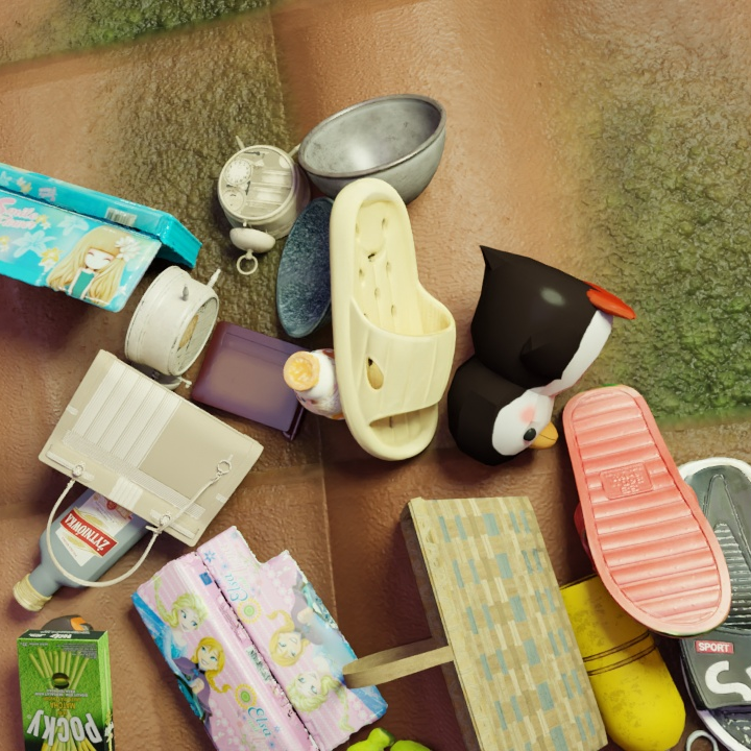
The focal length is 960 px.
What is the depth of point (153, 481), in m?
0.869
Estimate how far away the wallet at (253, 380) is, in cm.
95.8
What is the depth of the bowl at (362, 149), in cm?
92.3
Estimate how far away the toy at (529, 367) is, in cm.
85.2
